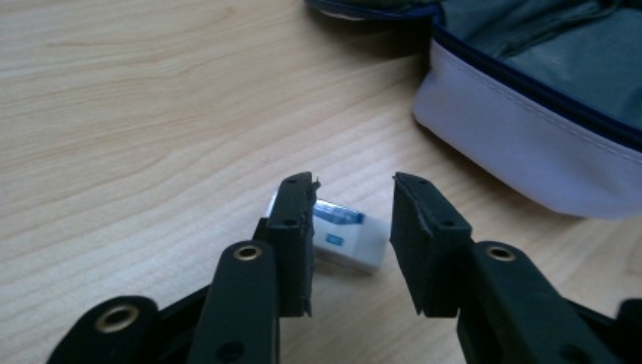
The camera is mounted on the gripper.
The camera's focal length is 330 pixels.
Input: Guess how far the point at x=338, y=170 is from the lens. In inches, please. Digits only.
Output: 6
Input: Now determine: the point at x=433, y=337 or the point at x=202, y=75, which is farther from the camera?
Output: point at x=202, y=75
Input: Distance of the small white eraser near x=344, y=232 from the lens, in inches? Digits only.
Output: 4
Input: How far into the scene is the point at x=218, y=160, counting from the camera, in inches? Digits only.
Output: 5
Input: Depth reading at the point at x=127, y=231, in inches? Digits only.
Output: 5
Input: Checking: how far is the point at x=292, y=264 from my camera right now, in inches? Digits only.
Output: 3
